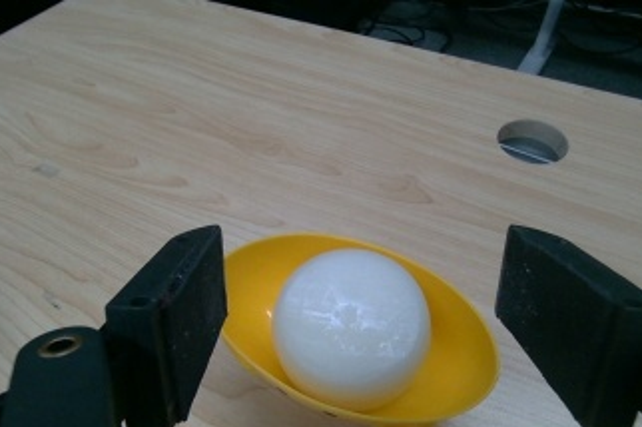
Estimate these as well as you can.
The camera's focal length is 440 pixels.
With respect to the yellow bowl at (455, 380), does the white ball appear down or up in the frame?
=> up
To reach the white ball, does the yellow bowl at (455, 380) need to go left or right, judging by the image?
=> left
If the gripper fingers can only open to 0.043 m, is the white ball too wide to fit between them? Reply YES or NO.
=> YES
